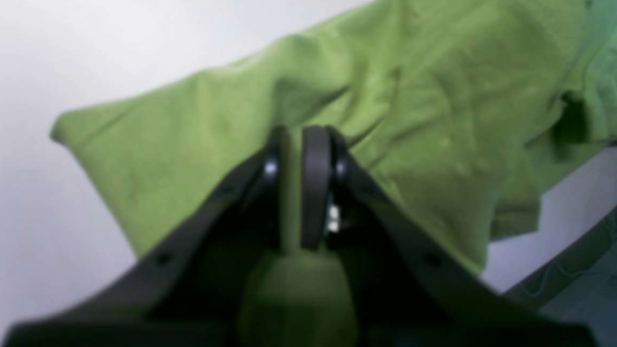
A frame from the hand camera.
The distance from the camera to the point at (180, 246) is 7 centimeters.
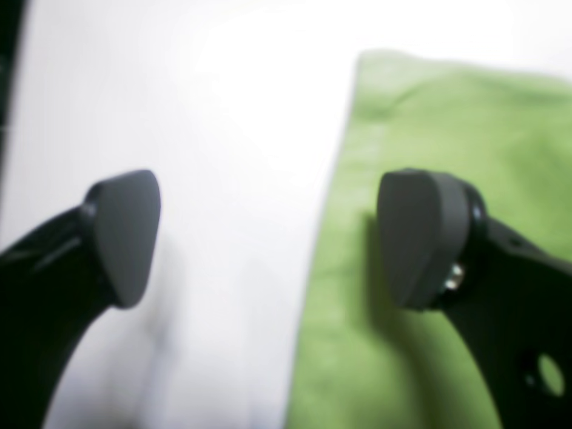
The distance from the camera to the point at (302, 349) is 15 centimeters.
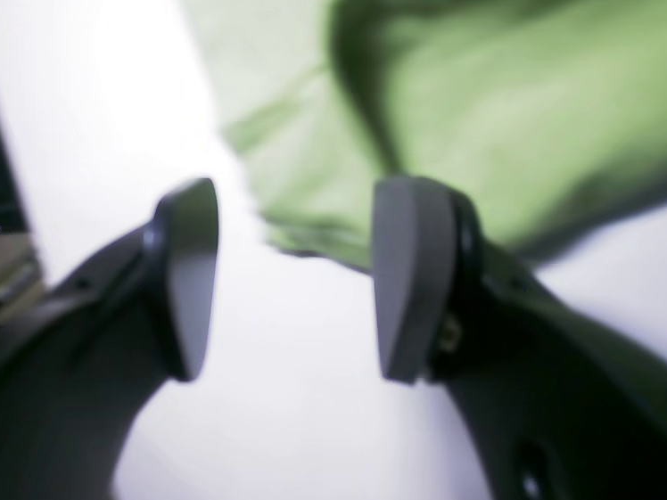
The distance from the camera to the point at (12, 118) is 37 centimeters.
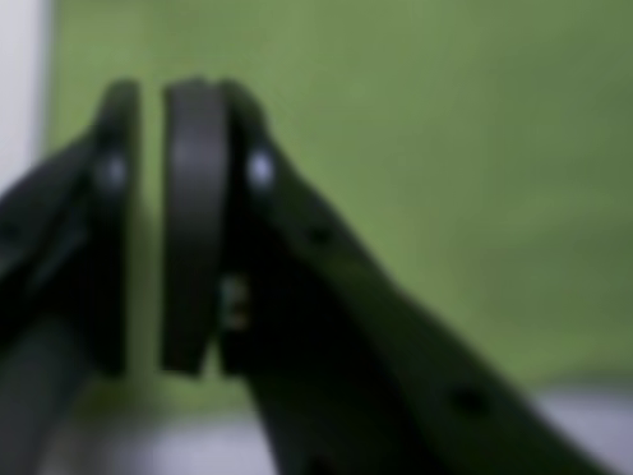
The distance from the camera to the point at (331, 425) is 8 centimeters.
